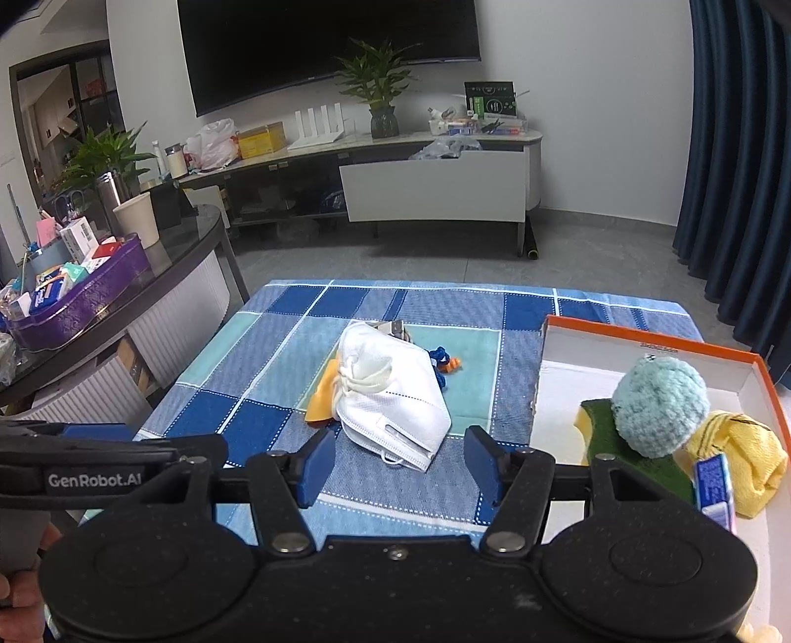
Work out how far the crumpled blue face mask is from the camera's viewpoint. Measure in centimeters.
no crumpled blue face mask visible
Give the pixel coordinates of a light blue knitted ball.
(659,407)
Find the orange-rimmed white box and give the pixel.
(642,340)
What's the grasp width for the white face mask, in centimeters?
about 9.4 centimeters
